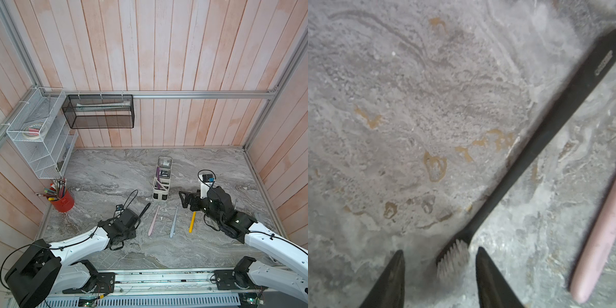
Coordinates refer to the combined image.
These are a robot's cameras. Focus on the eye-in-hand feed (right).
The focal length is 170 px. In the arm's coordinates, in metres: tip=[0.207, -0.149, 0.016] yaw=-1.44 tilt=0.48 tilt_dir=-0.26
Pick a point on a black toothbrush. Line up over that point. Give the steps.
Black toothbrush: pixel (545, 134)
Going straight down, the gripper lands at: (438, 249)
Offset right in the image ≈ 0.067 m
Offset up in the image ≈ 0.064 m
Image right, in the arm's axes = (cos(yaw), sin(yaw)) = (cos(-1.44), sin(-1.44)) = (0.130, -0.991)
Image up, in the arm's axes = (-sin(yaw), cos(yaw)) = (0.991, 0.130)
Move = offset right · image right + offset up · image up = 0.067 · (0.130, -0.991) + 0.064 · (0.991, 0.130) = (0.072, -0.058) m
Goal = tip + move = (0.207, -0.149) + (0.072, -0.058) = (0.279, -0.207) m
Distance to move = √(0.072² + (-0.058)²) = 0.092 m
Already lined up (within 0.02 m)? 0.092 ≥ 0.02, so no
